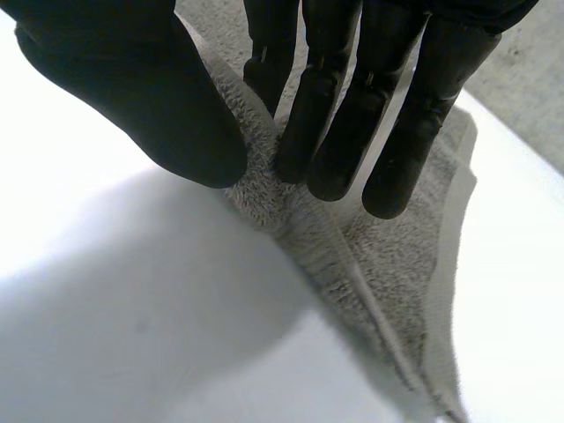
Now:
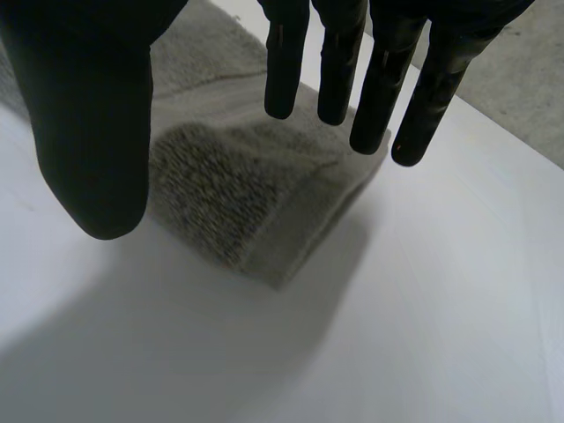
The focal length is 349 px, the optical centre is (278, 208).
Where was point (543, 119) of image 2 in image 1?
out of view
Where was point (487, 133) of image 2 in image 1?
out of view
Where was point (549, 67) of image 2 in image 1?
out of view
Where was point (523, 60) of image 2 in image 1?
out of view
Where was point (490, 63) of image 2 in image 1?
out of view
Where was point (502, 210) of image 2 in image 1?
out of view
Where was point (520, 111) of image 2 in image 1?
out of view
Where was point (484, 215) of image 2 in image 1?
out of view
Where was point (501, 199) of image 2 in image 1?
out of view
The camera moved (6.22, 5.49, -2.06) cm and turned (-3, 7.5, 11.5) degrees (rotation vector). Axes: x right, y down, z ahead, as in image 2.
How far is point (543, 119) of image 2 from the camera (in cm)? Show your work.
Same point in image 1: out of view, so can't triangulate
Estimated depth ≈ 52.8 cm
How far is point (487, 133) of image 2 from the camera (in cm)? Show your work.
Same point in image 1: out of view, so can't triangulate
Estimated depth ≈ 50.9 cm
